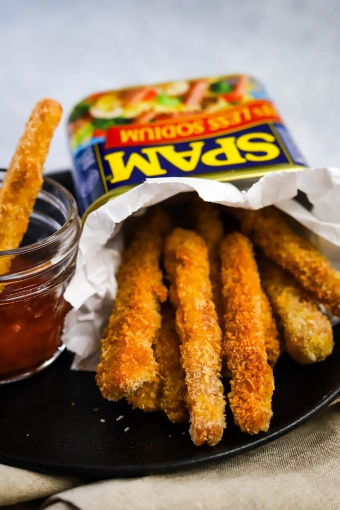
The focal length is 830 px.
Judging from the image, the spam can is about 9.7 centimeters long.
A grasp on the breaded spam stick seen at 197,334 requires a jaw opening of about 1.6 centimeters.
